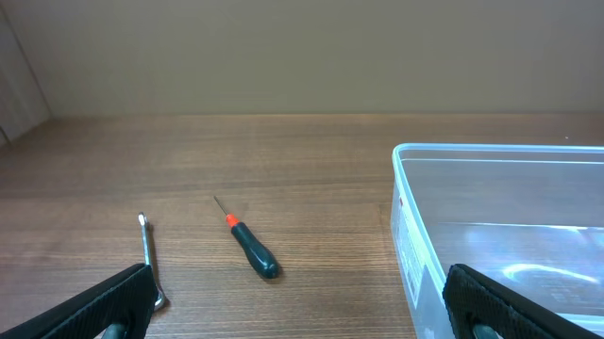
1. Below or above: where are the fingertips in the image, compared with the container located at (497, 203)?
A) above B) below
B
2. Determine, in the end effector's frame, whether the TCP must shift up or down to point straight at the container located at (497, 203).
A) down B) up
A
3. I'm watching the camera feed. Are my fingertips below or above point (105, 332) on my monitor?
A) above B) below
A
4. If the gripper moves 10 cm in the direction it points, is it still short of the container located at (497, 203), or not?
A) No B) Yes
B
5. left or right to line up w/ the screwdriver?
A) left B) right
A
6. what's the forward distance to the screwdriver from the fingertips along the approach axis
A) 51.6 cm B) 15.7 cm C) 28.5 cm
B
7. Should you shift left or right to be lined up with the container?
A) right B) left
A
